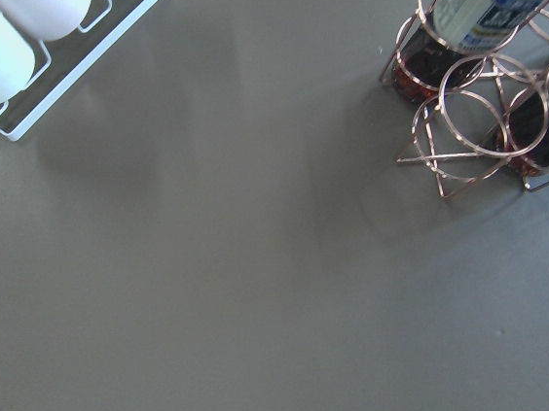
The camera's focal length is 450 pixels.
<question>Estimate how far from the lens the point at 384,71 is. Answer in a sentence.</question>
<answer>That's 47.5 cm.</answer>
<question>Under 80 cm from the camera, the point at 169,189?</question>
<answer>yep</answer>
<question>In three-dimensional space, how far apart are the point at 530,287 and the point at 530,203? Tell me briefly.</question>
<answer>About 8.3 cm apart.</answer>
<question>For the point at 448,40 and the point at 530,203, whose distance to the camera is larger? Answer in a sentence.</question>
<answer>I'd go with the point at 530,203.</answer>
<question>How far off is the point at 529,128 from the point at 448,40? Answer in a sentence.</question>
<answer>My estimate is 10.9 cm.</answer>
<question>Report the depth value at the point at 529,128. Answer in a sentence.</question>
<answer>The camera is 39.3 cm from the point at 529,128.</answer>
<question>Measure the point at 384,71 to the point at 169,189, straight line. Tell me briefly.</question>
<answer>About 25.3 cm apart.</answer>
